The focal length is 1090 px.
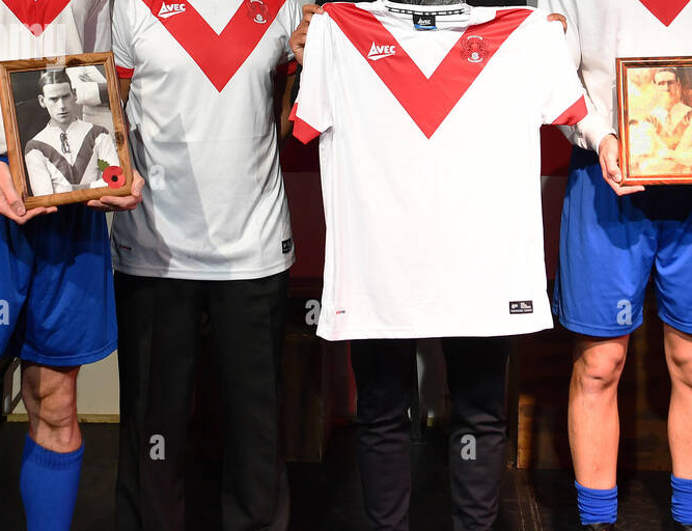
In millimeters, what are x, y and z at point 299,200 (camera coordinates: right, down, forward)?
(-195, -279, 4722)

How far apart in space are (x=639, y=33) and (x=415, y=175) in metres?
0.74

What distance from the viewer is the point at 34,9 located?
273 cm

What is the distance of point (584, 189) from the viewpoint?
9.76 ft

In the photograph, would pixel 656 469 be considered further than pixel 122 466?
Yes

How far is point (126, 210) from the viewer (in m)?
2.78

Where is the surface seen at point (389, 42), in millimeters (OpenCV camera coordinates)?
(114, -581, 2828)

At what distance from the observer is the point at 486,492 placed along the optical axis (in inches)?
119

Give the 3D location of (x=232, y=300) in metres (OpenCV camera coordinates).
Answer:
(-0.29, 0.09, 2.91)

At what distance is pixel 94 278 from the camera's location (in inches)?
113

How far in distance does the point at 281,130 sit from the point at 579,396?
1.12 m

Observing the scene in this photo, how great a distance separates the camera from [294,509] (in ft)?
12.9

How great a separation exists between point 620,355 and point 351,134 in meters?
0.98

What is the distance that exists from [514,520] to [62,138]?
2049mm

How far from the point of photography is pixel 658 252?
9.69 ft

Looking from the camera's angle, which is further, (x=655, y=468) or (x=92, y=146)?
(x=655, y=468)

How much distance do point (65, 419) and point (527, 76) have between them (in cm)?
149

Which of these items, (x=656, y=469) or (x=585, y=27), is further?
(x=656, y=469)

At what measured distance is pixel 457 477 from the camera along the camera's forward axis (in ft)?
9.99

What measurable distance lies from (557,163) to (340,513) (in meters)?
1.73

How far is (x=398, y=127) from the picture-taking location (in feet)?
9.21
